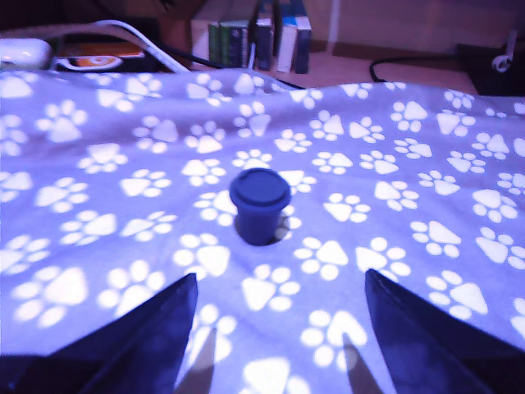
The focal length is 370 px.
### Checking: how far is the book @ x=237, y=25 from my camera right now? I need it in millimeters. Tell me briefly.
The book @ x=237, y=25 is at a depth of 401 millimeters.

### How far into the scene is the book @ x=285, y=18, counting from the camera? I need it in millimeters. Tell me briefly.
The book @ x=285, y=18 lies at roughly 434 millimeters from the camera.

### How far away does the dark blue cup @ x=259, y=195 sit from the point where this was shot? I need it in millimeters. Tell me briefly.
Relative to the camera, the dark blue cup @ x=259, y=195 sits at a depth of 206 millimeters.

